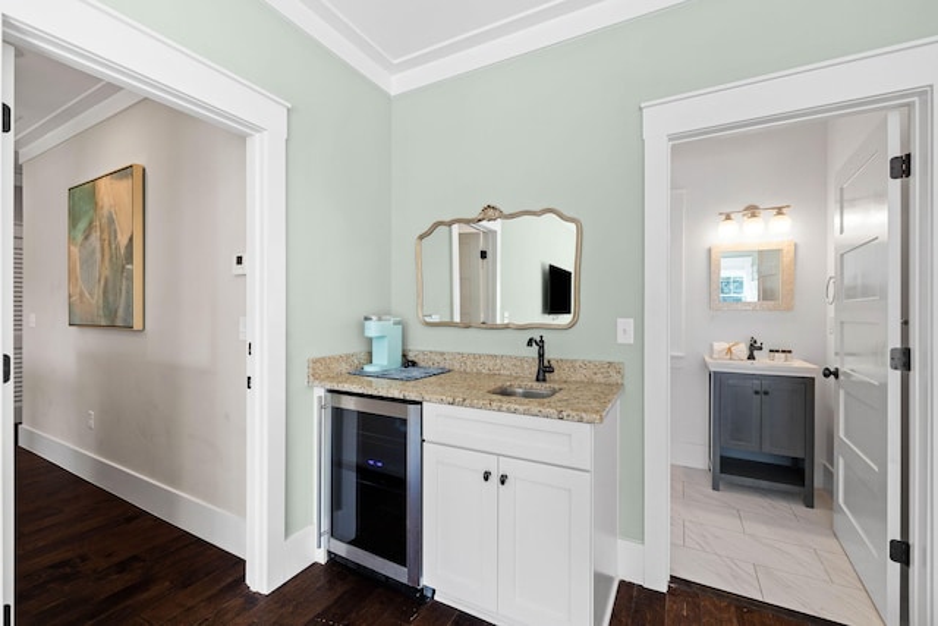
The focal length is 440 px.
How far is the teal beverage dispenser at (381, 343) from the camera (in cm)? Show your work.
Edges: (383, 316), (383, 370)
True size ≈ 30.3 cm
Size in pixels = 370 - 316 = 54 px
Distance from the camera = focal length × true size / size in pixels = 440 × 30.3 / 54 = 246.9 cm
